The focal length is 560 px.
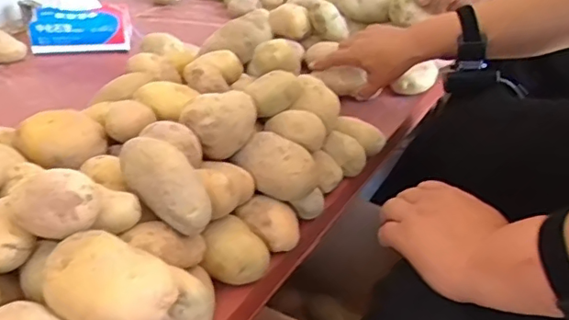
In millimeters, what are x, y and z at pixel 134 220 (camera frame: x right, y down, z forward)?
(-116, 47, 430)

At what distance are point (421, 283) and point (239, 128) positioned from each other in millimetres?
222

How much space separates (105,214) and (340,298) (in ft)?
2.162

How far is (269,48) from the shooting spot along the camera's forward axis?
632 mm

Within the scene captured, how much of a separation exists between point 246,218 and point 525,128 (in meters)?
0.385

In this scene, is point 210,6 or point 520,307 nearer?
point 520,307

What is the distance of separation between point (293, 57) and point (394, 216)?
0.237 meters

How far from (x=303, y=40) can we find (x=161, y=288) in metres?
0.648

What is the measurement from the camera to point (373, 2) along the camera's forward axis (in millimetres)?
903

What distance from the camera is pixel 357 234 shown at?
93.4 centimetres

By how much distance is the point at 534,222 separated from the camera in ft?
1.259

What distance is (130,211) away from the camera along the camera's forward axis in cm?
42.8

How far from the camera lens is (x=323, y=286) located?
1.005 meters

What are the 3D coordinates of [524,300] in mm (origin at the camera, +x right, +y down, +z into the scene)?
(165, 96, 384)

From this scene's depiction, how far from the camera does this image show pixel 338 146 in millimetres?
659

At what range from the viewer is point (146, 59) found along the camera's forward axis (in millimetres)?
673

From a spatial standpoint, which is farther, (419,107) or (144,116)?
(419,107)

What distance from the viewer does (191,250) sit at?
0.459 meters

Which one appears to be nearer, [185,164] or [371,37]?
[185,164]

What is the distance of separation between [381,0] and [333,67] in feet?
0.545

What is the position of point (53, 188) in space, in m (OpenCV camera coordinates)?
(-0.158, 0.020, 0.379)

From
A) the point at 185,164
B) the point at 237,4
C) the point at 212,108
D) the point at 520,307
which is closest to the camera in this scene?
the point at 520,307

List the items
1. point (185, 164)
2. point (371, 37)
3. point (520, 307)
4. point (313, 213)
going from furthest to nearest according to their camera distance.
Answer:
point (371, 37) → point (313, 213) → point (185, 164) → point (520, 307)
